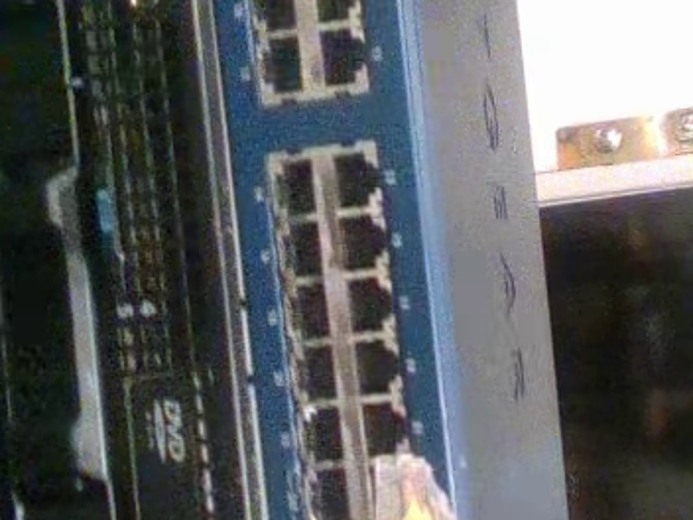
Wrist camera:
Query: Depth estimate for the point at (176, 430), please. Report lengths in centimeters. Roughly is fine.
Result: Roughly 27cm.
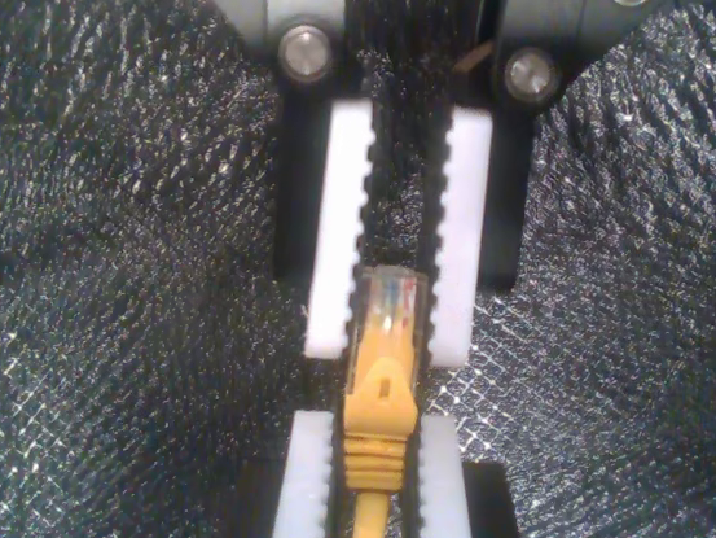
Query: Depth estimate for the point at (197, 104), please. Report lengths in centimeters. Roughly is fine.
Result: Roughly 42cm.
